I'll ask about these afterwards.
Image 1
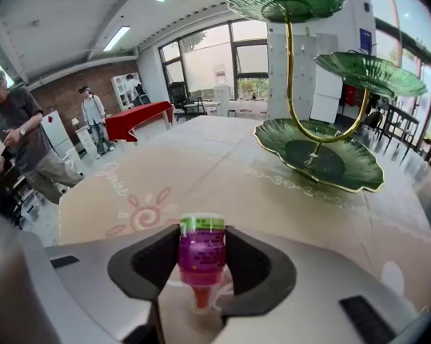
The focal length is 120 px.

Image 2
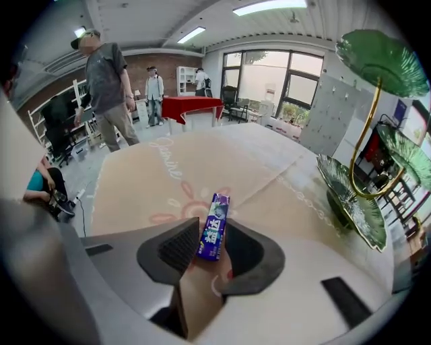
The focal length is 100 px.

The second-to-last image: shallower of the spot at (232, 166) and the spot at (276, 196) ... The spot at (276, 196).
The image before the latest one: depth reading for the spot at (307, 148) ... 0.211 metres.
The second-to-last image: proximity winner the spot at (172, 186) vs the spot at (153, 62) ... The spot at (172, 186).
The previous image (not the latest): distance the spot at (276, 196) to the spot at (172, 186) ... 0.153 metres.
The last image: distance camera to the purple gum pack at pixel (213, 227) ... 0.112 metres.
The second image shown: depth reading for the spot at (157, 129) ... 2.342 metres.
